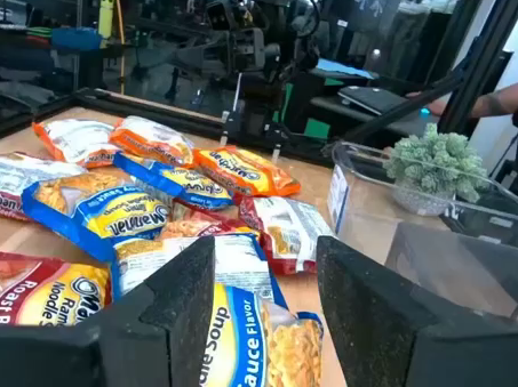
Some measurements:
how much to nudge the hand left or right for the blue-edged packet @ x=172, y=182
[cm] Round it. Leave out the unit. Positive means right.
Answer:
-7
If the hand keeps moving straight where it points, how far until the fingertips are level with the orange packet @ x=238, y=169? [cm] Round it. Leave out the unit.
Answer:
42
how far forward along the tool axis is the blue-edged packet @ x=172, y=182 relative to the finger tips
[cm] Round it. Leave out the unit.
Answer:
29
